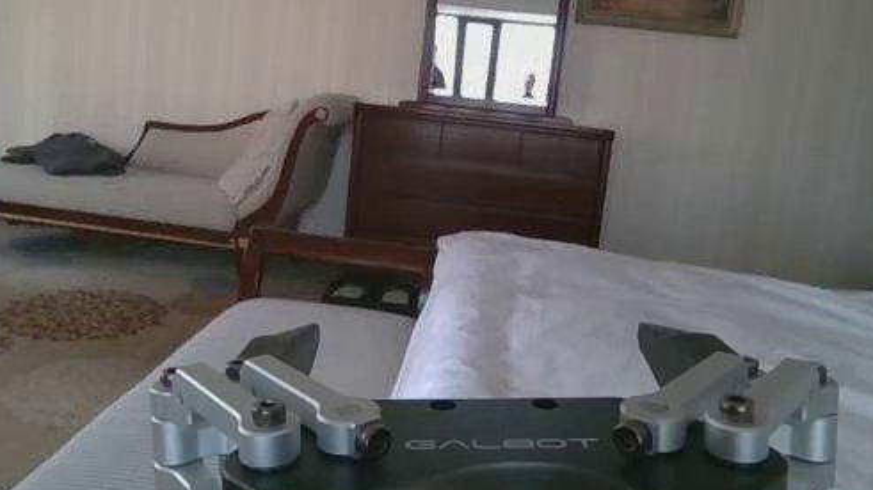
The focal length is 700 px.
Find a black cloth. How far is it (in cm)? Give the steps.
Location: (66, 151)
Edge pixels: (4, 154), (121, 154)
Size in the image = 121 - 4 = 117 px
Physical size ≈ 56.2 cm
Depth = focal length × physical size / size in the image = 700 × 56.2 / 117 = 336.2 cm
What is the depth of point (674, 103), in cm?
350.3
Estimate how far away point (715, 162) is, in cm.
351.8
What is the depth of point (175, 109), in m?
3.655
